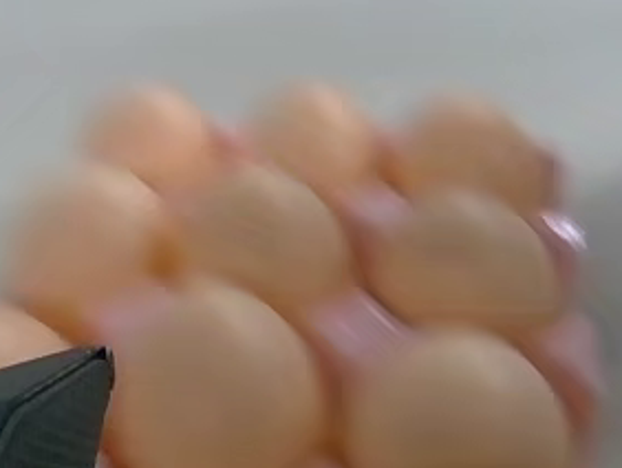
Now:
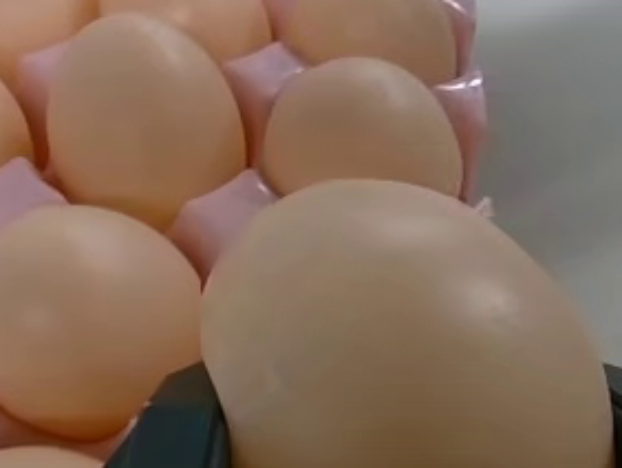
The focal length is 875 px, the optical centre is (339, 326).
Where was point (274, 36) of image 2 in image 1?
[361, 276]
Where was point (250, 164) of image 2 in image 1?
[336, 446]
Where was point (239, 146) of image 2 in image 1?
[320, 429]
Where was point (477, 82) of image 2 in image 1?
[578, 334]
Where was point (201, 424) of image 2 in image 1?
on the gripper
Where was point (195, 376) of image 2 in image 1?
on the gripper
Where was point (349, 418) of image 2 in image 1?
out of view
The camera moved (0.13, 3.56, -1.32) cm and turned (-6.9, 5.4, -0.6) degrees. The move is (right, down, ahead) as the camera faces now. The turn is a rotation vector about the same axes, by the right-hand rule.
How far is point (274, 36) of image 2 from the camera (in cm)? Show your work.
Same point in image 1: (361, 276)
Lens distortion: small
Without the rotation = (361, 276) rotated by (6.9, -5.4, 0.6) degrees = (279, 169)
Shift in y = 169 − 36 = 133 px
Pixels from centre = 169 − 326 = -157 px
Depth = (focal length × move down − pixels from centre × move ahead) / shift = (875 × 3.56 − (-157) × (-1.32)) / 133 = (3115 − 207.24) / 133 = 2907.76 / 133 = 21.9 cm
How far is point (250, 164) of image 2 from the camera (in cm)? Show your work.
Same point in image 1: (336, 446)
Lens distortion: small
Without the rotation = (336, 446) rotated by (6.9, -5.4, 0.6) degrees = (253, 340)
Shift in y = 340 − 164 = 176 px
Pixels from centre = 340 − 326 = 14 px
Depth = (focal length × move down − pixels from centre × move ahead) / shift = (875 × 3.56 − 14 × (-1.32)) / 176 = (3115 − (-18.48)) / 176 = 3133.48 / 176 = 17.8 cm
